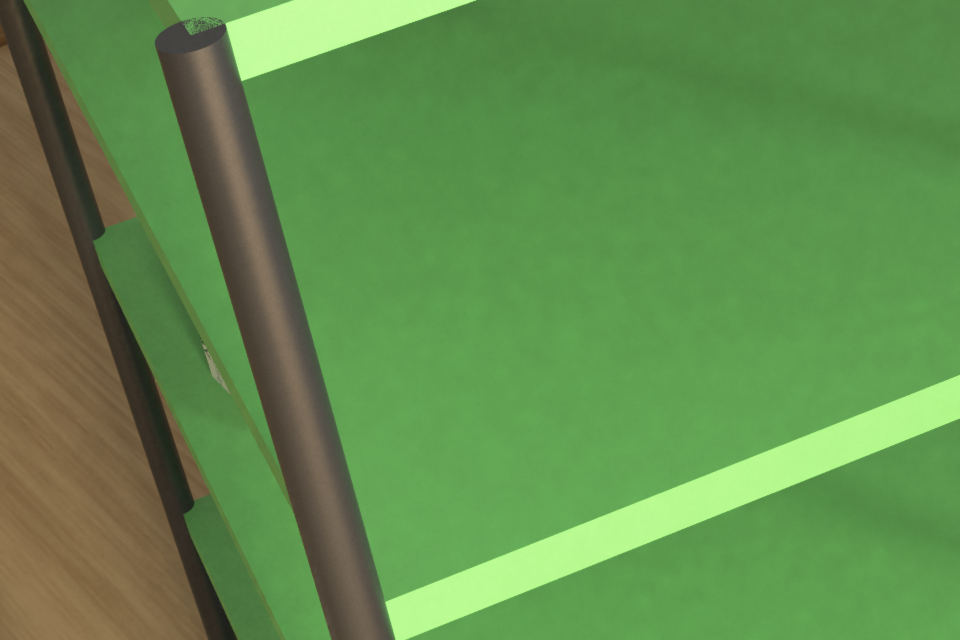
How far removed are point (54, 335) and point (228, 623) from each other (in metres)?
0.428

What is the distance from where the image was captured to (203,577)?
1.034 m

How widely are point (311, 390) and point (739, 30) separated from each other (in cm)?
26.1

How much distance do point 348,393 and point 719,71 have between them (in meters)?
0.162

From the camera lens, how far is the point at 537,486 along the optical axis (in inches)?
20.91

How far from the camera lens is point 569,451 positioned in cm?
53.9

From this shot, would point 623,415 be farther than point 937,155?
No

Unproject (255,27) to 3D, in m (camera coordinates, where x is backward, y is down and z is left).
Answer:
(-0.432, -0.053, 0.041)

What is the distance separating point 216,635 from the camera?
105.2 cm

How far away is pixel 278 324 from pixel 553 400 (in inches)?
4.54

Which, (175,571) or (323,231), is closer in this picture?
(323,231)

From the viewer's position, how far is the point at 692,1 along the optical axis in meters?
0.704

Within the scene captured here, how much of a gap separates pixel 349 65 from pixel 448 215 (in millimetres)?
98

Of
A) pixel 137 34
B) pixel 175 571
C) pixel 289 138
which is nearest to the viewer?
pixel 289 138

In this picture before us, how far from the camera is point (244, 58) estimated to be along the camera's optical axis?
434 mm

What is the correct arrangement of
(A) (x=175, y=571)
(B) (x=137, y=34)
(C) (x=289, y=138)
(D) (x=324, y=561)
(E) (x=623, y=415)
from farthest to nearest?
(A) (x=175, y=571)
(B) (x=137, y=34)
(C) (x=289, y=138)
(E) (x=623, y=415)
(D) (x=324, y=561)

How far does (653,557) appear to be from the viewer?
0.720 meters

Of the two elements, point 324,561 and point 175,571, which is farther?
point 175,571

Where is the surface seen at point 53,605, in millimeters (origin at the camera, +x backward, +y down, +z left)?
(-1224, 147, 220)

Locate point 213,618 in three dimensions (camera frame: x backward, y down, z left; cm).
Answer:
(-104.7, 13.1, 11.7)

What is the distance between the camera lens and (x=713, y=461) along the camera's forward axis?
527mm

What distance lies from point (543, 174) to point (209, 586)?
44.8cm

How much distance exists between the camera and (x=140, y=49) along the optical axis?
2.447 ft
